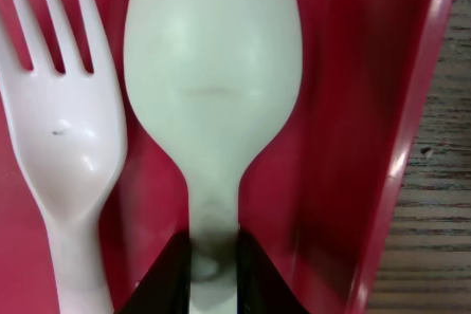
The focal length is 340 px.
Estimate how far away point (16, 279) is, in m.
0.105
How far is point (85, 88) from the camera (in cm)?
7.0
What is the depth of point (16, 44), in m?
0.074
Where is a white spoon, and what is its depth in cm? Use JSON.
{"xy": [211, 51], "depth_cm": 6.5}
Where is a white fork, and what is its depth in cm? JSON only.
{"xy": [62, 113], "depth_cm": 7.2}
